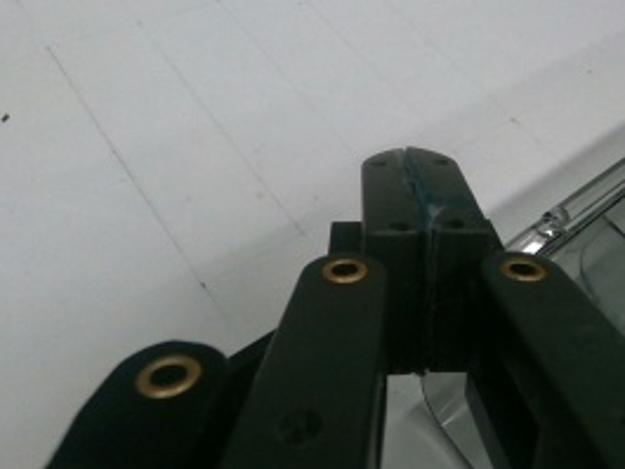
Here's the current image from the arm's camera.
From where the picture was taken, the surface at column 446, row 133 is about 172 millimetres away.
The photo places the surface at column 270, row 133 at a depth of 167 millimetres.
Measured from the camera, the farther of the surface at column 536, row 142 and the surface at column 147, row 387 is the surface at column 536, row 142.
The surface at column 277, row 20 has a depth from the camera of 196 millimetres.
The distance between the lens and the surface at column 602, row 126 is 179 millimetres.
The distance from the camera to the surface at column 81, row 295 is 135 millimetres.
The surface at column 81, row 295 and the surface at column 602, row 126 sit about 180 millimetres from each other.
